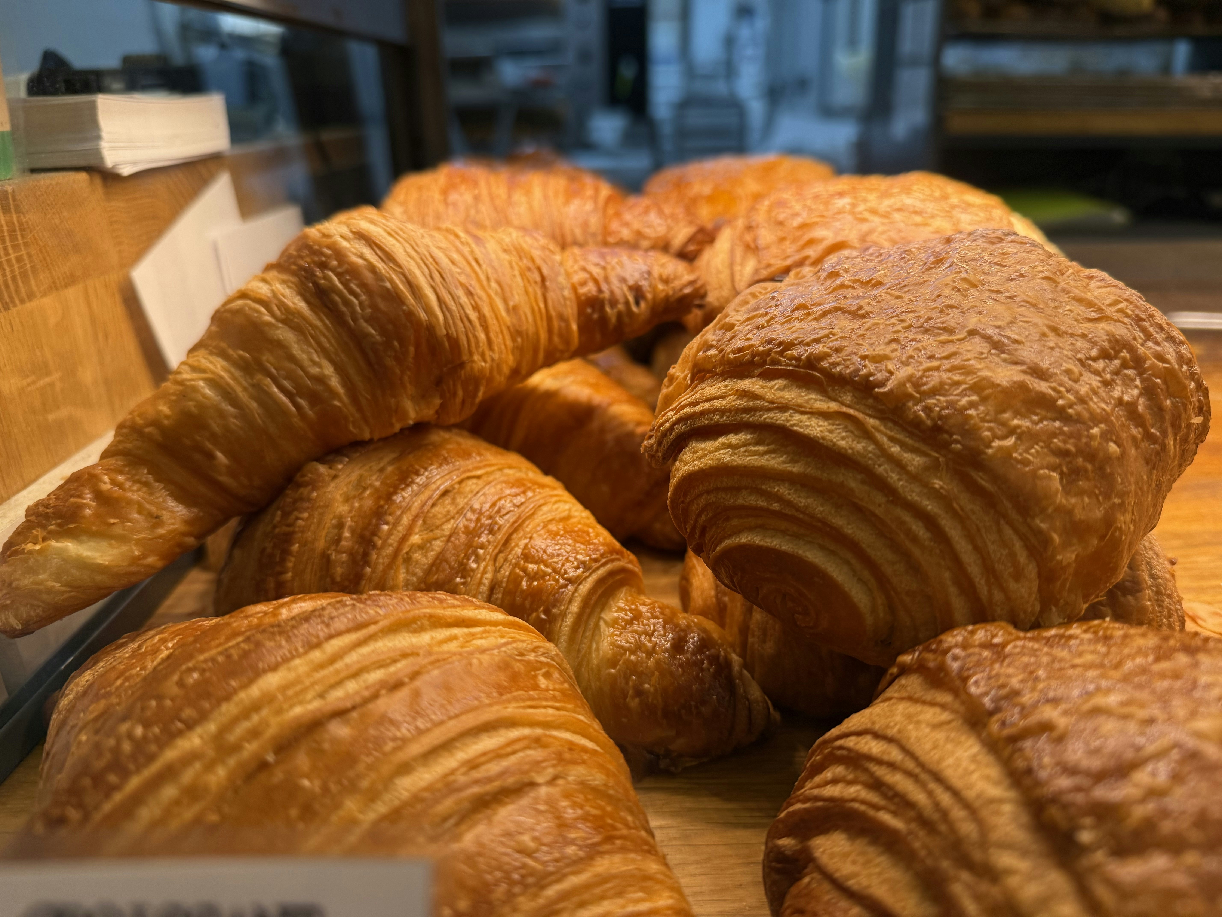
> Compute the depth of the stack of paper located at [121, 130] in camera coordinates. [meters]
0.416 m.
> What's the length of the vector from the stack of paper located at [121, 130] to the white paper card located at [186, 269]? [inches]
2.8 in.
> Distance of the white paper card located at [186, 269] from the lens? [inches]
18.7 in.
